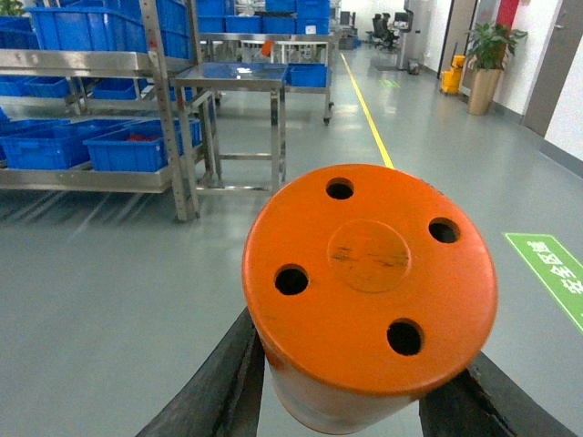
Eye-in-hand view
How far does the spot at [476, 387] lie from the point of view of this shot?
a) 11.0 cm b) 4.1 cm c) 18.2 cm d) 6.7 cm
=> d) 6.7 cm
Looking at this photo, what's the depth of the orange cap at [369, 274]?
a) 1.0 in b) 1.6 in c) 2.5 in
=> c) 2.5 in
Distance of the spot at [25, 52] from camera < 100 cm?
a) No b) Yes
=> a) No
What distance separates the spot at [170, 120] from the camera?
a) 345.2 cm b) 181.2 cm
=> b) 181.2 cm
